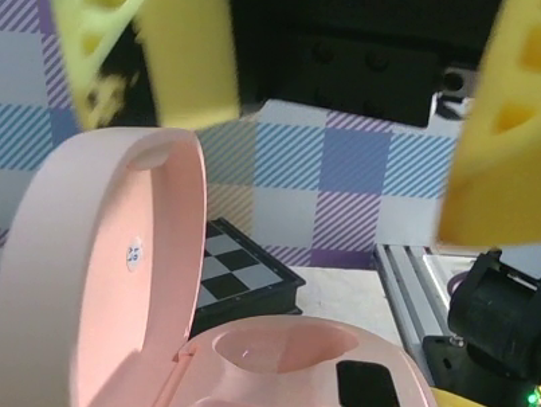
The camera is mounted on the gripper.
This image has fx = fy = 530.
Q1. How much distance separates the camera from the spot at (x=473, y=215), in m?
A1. 0.071 m.

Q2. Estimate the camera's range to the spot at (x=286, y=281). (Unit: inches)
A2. 22.2 in.

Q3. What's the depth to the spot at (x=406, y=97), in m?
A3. 0.148 m.

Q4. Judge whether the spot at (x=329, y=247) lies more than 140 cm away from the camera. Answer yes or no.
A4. No.

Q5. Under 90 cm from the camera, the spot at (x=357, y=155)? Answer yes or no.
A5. Yes.

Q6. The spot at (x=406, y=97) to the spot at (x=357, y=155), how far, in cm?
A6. 55.4 cm.

